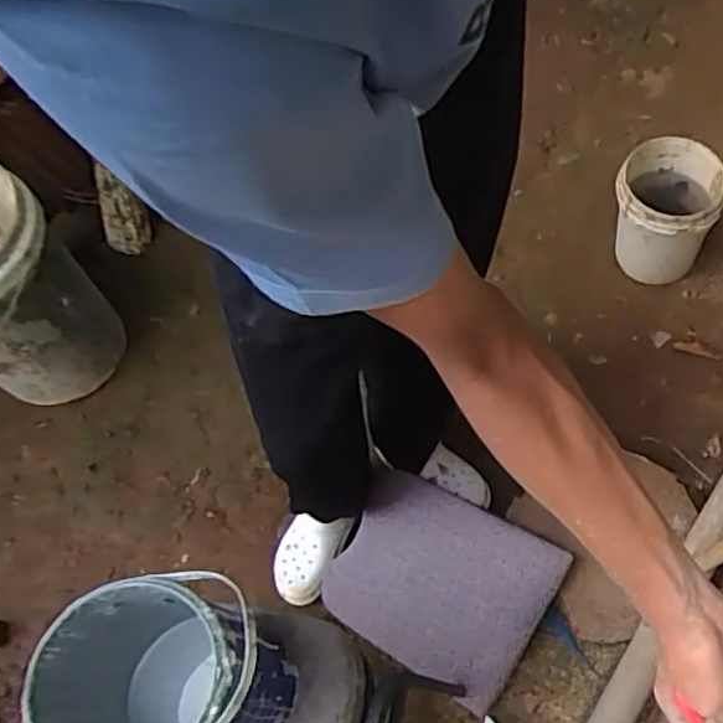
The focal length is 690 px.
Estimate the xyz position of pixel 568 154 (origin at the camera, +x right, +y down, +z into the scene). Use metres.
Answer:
(0.499, -0.468, 1.688)

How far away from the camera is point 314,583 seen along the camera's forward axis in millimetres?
1241

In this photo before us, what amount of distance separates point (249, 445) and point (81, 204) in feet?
2.369

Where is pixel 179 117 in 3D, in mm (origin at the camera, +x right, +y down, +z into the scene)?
(-50, -69, 254)

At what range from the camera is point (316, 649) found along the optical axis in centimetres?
78.6

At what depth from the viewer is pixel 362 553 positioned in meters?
1.209

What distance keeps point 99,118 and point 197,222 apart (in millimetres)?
53

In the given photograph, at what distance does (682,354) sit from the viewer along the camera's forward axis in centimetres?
137.0

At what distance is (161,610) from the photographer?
29.78 inches

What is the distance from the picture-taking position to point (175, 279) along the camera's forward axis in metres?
1.738

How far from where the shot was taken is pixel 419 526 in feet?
3.866

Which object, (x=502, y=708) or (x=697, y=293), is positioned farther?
(x=697, y=293)

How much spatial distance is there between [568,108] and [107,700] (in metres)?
1.695

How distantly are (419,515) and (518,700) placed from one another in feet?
1.222

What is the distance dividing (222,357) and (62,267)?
31.2 centimetres

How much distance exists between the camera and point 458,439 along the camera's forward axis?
1.295 meters

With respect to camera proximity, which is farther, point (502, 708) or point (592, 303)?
point (592, 303)

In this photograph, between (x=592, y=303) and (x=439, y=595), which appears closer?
(x=439, y=595)

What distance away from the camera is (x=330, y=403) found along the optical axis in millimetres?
811

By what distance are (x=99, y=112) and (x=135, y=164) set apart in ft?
0.068

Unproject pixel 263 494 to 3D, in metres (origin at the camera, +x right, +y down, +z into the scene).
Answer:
(-0.181, 0.276, 1.430)
